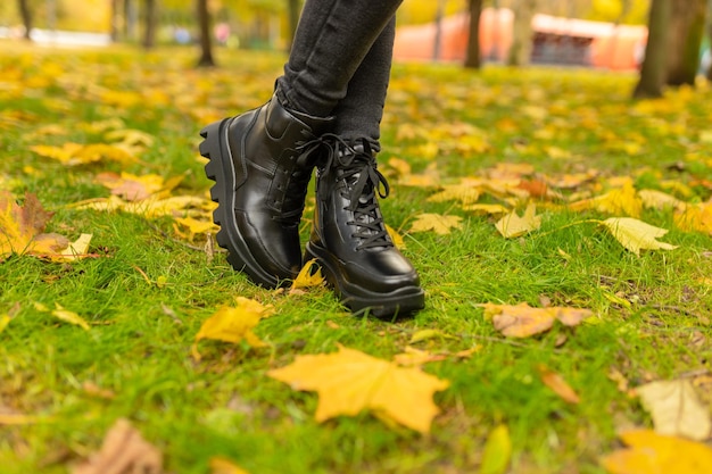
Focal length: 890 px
> Give an estimate of the distance between point 362,183 and the chunky platform sole at 228,204. Write numbers in words.
Nineteen centimetres
> Find the distance between the pair of black boots and the camera. Write numbers in words.
One hundred seventeen centimetres
> Camera-to-yellow maple leaf at 365,387 range? Write numbers in words.
Eighty-eight centimetres
> Where along the depth axis is the black leather boot at 262,188, counting from the camera? Write numbers in words.
One hundred seventeen centimetres
> Looking at this photo, what's the depth of point 521,335? Write numbers in words.
One hundred centimetres
> What's the as-the-crow-flies distance from the black leather boot at 262,188 to point 450,333? Write numbers in words.
Thirty-two centimetres
> How far off is the chunky platform sole at 228,204 from whoever took this picture? Write numbers in words.
One hundred eighteen centimetres
> What is the direct line distance between point 521,335 and the pair of black boots at 278,201? Write numbers in words.
Thirty-seven centimetres
